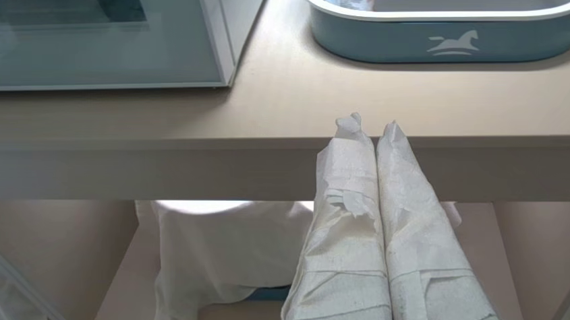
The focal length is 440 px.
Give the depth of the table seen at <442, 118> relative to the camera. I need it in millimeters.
Roughly 428 mm
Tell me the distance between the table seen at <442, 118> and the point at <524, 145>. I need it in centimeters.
Roughly 8.4 cm
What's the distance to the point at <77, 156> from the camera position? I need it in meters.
Roughly 0.493 m
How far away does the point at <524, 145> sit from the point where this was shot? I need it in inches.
Roughly 15.9 in
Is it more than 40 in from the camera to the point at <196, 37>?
No
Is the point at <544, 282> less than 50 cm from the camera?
No
